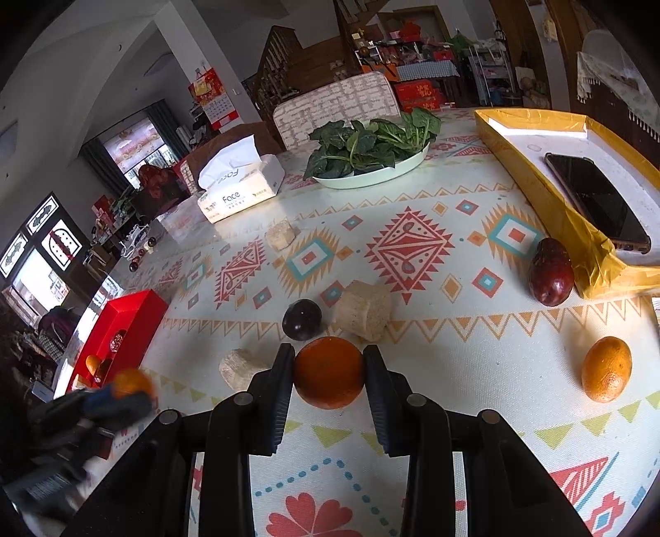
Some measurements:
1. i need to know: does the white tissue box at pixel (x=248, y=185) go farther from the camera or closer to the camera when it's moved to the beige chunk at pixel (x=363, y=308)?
closer
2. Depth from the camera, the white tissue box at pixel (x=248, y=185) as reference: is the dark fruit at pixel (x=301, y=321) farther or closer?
closer
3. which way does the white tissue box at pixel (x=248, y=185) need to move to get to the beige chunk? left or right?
right
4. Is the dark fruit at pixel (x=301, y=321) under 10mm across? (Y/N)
N
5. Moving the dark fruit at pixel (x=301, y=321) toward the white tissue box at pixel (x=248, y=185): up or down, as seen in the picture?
up
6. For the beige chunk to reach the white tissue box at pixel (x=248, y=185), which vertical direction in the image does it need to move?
up
